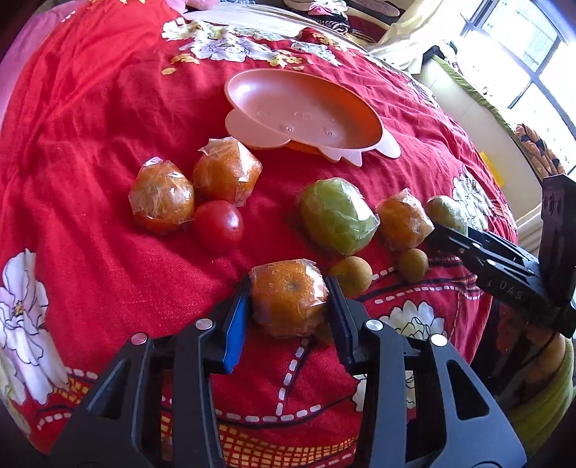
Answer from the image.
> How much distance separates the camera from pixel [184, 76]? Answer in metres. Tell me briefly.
Pixel [184, 76] lies at roughly 0.169 m from the camera.
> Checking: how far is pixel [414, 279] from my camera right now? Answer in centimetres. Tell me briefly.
Looking through the camera, pixel [414, 279] is about 14.1 cm away.
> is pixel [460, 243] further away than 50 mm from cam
Yes
